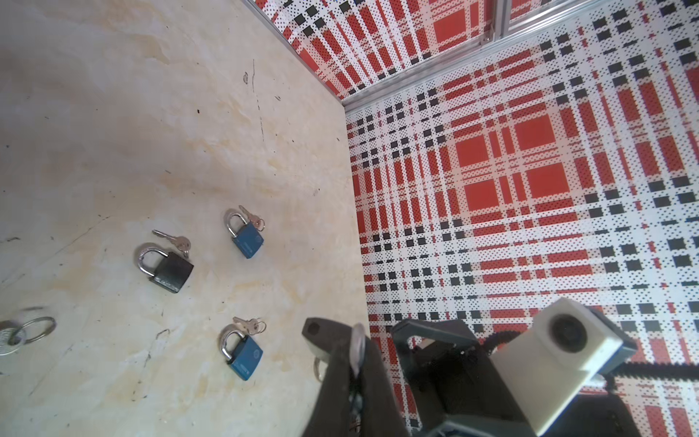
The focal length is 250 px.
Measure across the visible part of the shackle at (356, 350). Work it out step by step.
Actual size: about 2.0 cm
Endpoints: (353, 376), (360, 323)
Size in the image = sqrt((360 - 353)^2 + (376 - 323)^2) = 53 px
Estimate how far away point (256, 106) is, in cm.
43.1
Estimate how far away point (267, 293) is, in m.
0.38
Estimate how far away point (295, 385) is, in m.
0.40
